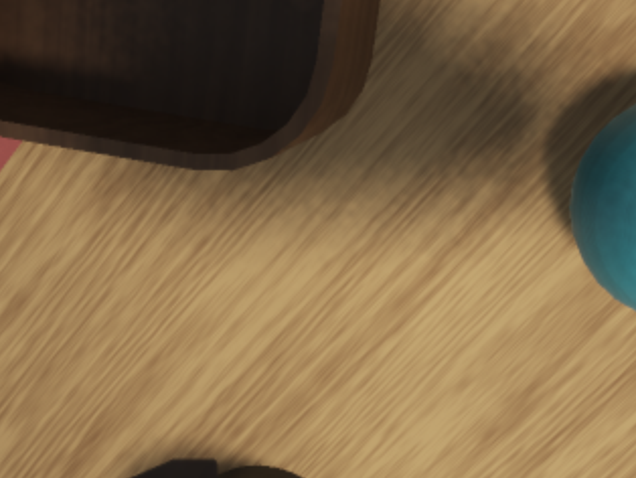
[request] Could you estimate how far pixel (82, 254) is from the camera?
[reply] Looks like 30 cm.
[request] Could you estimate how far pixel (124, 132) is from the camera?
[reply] Looks like 23 cm.
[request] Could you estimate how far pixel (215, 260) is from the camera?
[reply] Looks like 29 cm.
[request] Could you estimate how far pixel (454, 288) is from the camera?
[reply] Looks like 28 cm.
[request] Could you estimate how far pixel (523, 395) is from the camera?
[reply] Looks like 28 cm.
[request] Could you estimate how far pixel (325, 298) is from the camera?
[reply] Looks like 29 cm.
